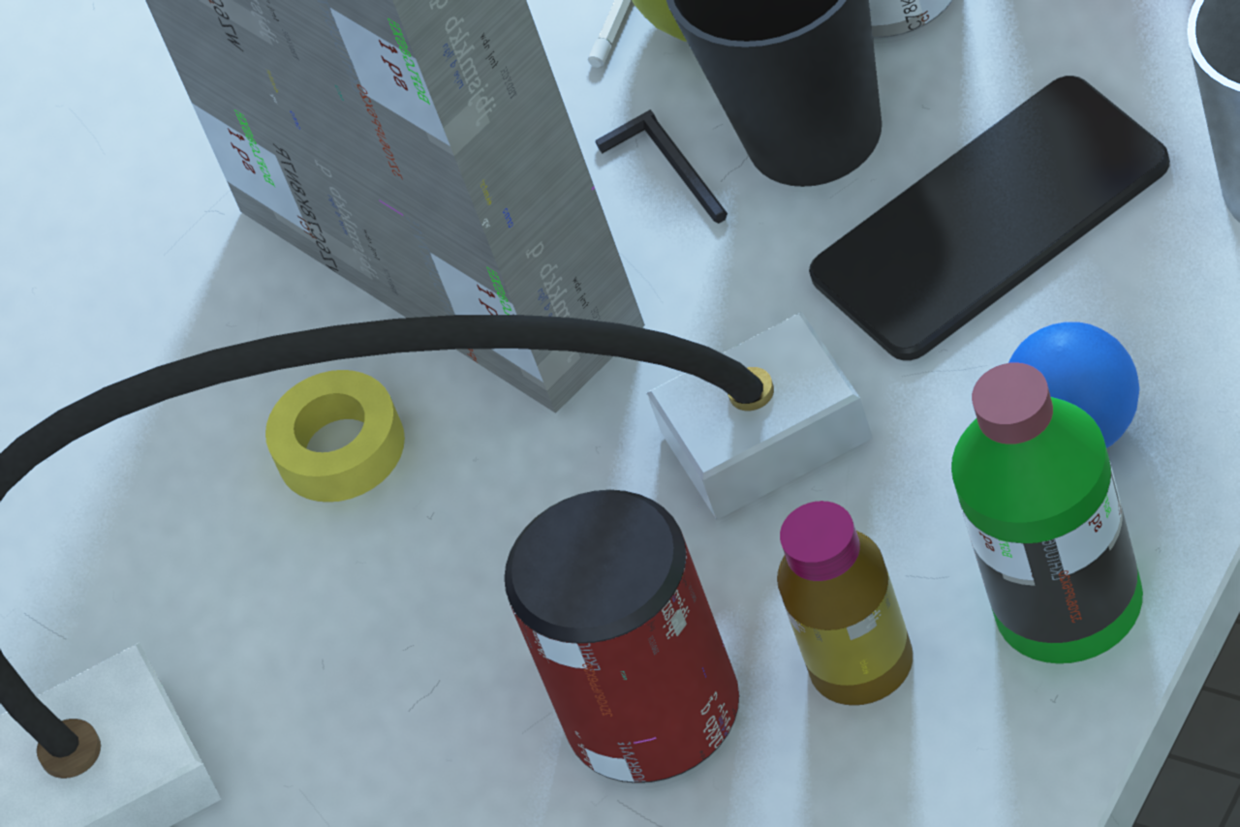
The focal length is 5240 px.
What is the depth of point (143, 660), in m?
2.20
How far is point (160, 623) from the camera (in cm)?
224.7
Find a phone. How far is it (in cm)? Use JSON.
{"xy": [988, 217], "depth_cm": 226.7}
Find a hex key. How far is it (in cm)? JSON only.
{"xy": [670, 155], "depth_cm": 233.3}
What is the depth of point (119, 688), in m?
2.19
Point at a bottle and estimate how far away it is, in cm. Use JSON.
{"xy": [842, 606], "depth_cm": 208.7}
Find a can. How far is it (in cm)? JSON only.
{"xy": [622, 635], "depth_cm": 205.5}
